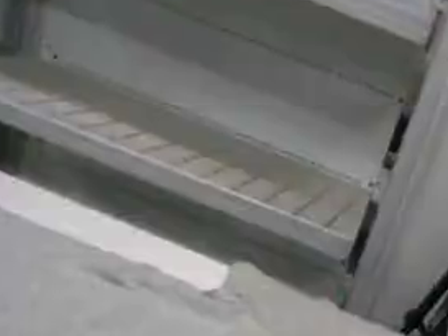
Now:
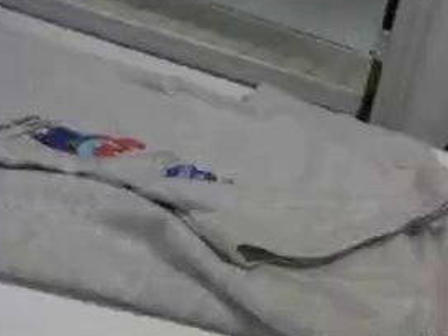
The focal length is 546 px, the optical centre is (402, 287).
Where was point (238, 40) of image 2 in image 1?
[237, 170]
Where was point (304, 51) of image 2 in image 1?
[302, 183]
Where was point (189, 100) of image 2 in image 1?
[149, 296]
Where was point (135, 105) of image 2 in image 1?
[84, 310]
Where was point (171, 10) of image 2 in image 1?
[175, 135]
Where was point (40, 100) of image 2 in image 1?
out of view
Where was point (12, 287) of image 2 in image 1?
out of view
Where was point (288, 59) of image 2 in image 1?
[283, 193]
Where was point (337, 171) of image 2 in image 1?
out of view
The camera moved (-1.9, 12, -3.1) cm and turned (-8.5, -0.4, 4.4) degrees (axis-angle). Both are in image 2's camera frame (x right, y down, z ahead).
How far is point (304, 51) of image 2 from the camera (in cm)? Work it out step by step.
Match in image 1: (302, 183)
Lens distortion: small
With the camera's turn undone = (302, 183) rotated by (8.5, 0.4, -4.4) degrees = (291, 105)
Parallax in y = 105 - 51 = 54 px
Pixels from centre = 105 - 287 = -182 px
Depth = (focal length × move down - pixels from centre × move ahead) / parallax = (546 × 12 - (-182) × (-3.1)) / 54 = (6552 - 564.2) / 54 = 5987.8 / 54 = 110.9 cm
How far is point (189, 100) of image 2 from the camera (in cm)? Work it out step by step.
Match in image 1: (149, 296)
Lens distortion: small
With the camera's turn undone = (149, 296) rotated by (8.5, 0.4, -4.4) degrees = (150, 234)
Parallax in y = 234 - 100 = 134 px
Pixels from centre = 234 - 287 = -53 px
Depth = (focal length × move down - pixels from centre × move ahead) / parallax = (546 × 12 - (-53) × (-3.1)) / 134 = (6552 - 164.3) / 134 = 6387.7 / 134 = 47.7 cm
